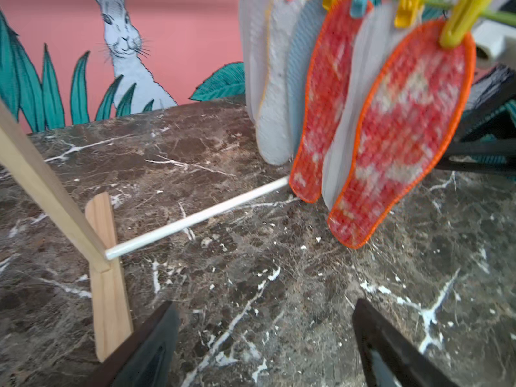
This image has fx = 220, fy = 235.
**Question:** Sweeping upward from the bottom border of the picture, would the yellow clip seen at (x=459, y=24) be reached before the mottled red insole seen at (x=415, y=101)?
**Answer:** No

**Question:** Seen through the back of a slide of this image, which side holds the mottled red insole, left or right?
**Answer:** Left

